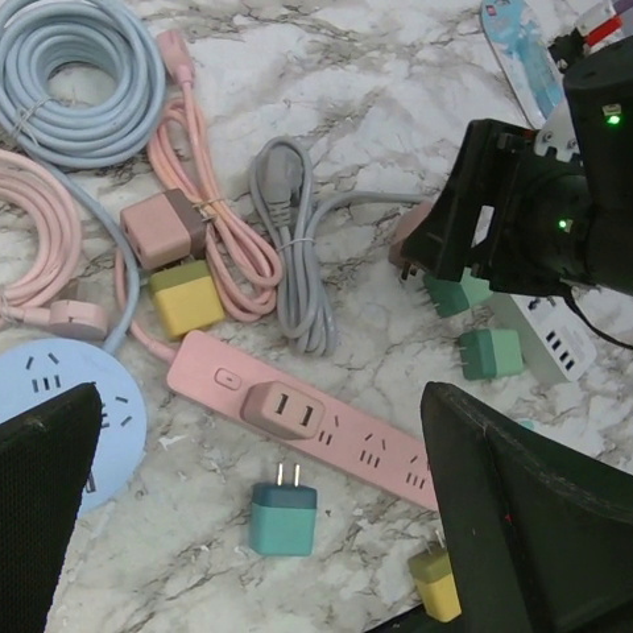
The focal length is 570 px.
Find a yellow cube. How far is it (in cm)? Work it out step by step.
Location: (183, 293)
Edges: (174, 268), (196, 329)
Apparent size = √((196 - 174)² + (329 - 268)²) = 65 px
Actual size ≈ 4.4 cm
Depth = focal length × actual size / apparent size = 570 × 4.4 / 65 = 38.6 cm
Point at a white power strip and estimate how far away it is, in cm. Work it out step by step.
Location: (557, 346)
Edges: (521, 345), (571, 313)
Apparent size = √((571 - 521)² + (345 - 313)²) = 59 px
Actual size ≈ 5.4 cm
Depth = focal length × actual size / apparent size = 570 × 5.4 / 59 = 52.2 cm
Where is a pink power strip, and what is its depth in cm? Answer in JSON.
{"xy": [355, 442], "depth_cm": 41.2}
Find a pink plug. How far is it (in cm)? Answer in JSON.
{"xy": [173, 45], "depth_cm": 40.7}
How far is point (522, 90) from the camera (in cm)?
57.8
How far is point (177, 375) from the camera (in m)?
0.37
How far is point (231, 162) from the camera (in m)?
0.45
